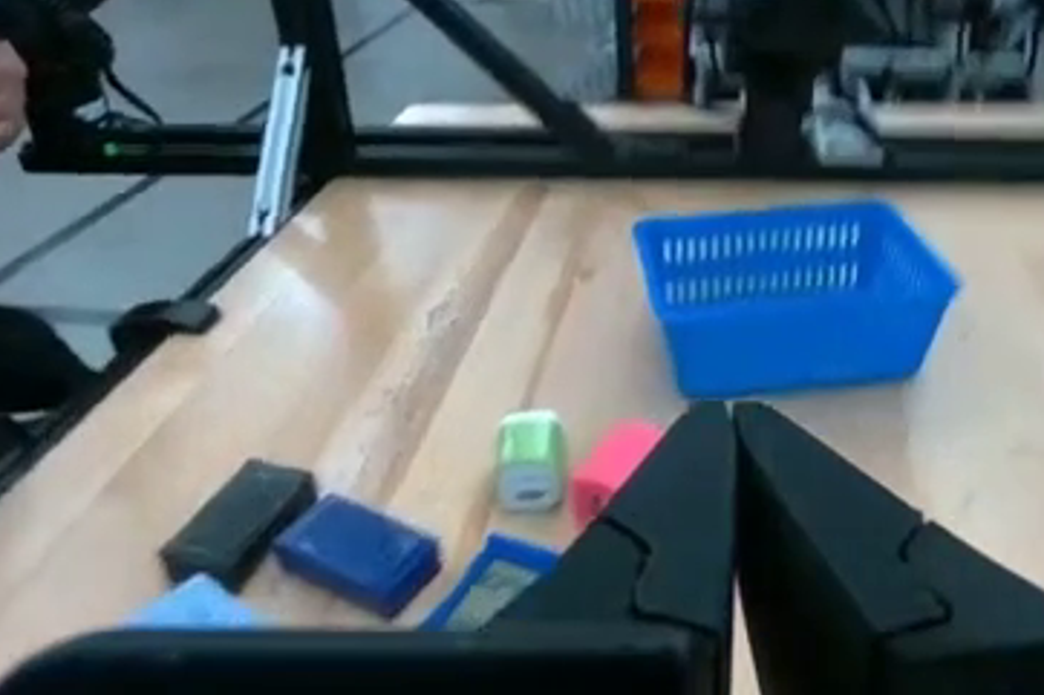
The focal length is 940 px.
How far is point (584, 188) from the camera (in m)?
0.73
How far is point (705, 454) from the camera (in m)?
0.09
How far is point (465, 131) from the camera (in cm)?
80.2
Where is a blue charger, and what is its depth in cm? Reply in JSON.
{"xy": [347, 549], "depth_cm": 37.0}
